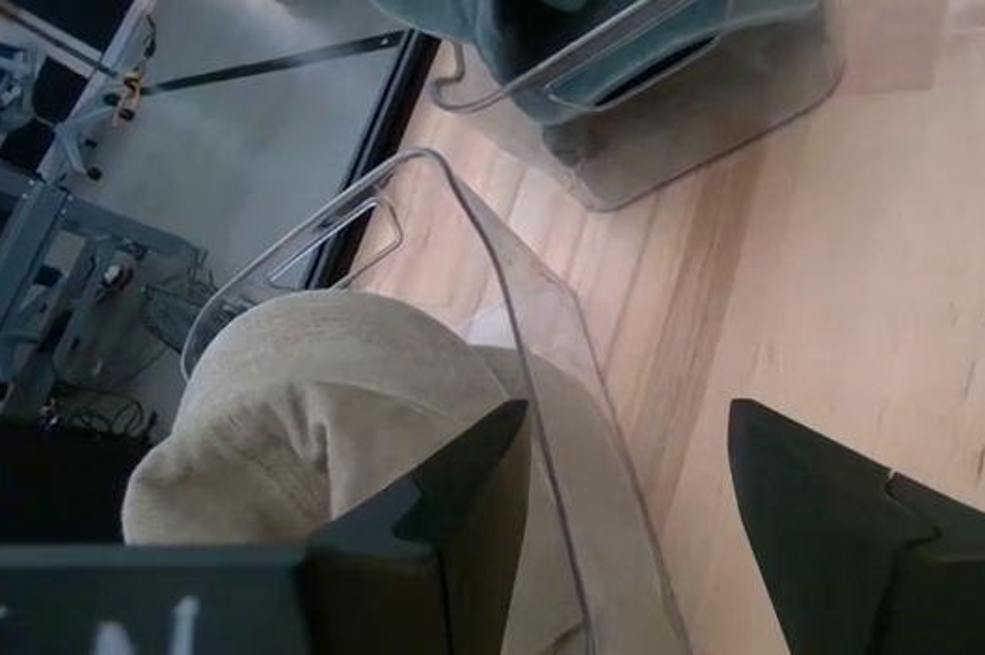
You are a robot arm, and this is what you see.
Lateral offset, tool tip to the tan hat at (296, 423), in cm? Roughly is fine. Measured sideways from the fingers, the position of the tan hat at (296, 423) is 9 cm to the left.
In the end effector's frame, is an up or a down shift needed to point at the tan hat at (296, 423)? To aim directly at the tan hat at (296, 423), the end effector must shift, in its own frame, down.
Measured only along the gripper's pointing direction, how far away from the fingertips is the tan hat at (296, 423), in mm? The along-axis distance from the fingertips to the tan hat at (296, 423) works out to 60 mm.
